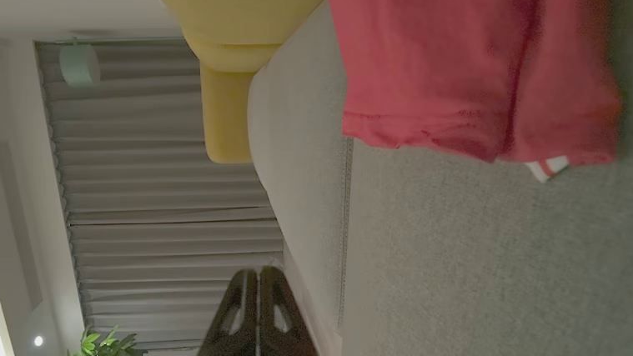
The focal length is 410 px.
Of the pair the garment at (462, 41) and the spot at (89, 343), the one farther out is the spot at (89, 343).
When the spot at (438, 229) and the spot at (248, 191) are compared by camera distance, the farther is the spot at (248, 191).
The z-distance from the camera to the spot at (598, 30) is 0.4 ft.
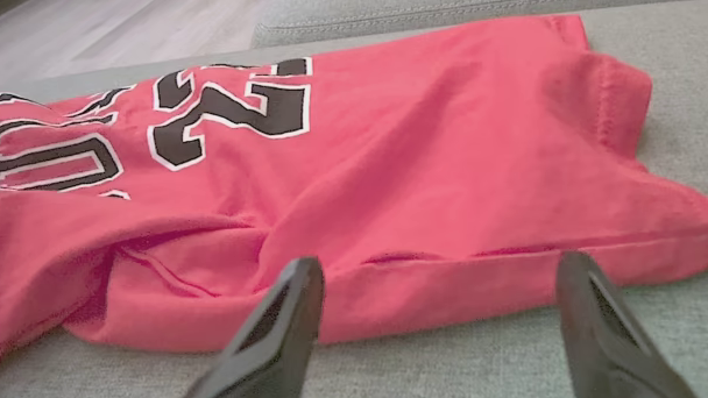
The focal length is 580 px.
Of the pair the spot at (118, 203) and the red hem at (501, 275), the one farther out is the spot at (118, 203).
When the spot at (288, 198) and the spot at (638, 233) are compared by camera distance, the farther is the spot at (288, 198).
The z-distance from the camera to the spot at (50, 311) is 0.6 ft.
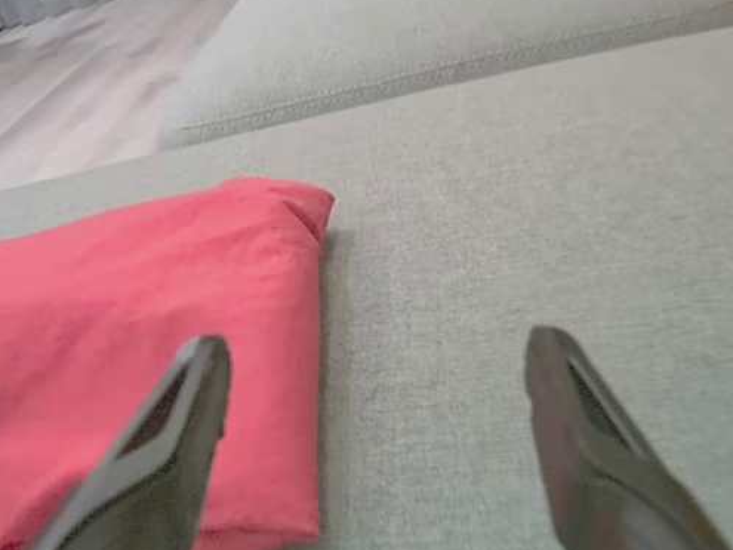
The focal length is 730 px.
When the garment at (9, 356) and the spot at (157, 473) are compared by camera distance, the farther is the garment at (9, 356).
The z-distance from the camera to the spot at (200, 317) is 0.7 ft.
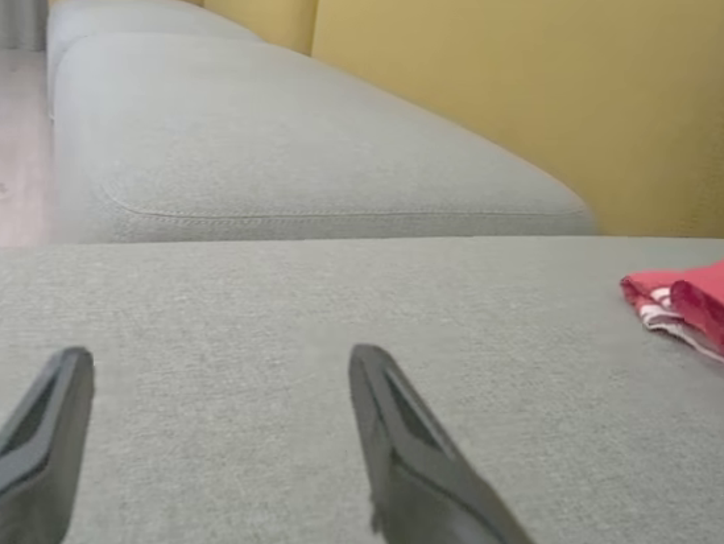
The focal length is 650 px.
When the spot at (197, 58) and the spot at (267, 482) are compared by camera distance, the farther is the spot at (197, 58).
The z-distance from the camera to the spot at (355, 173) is 2.1 ft.
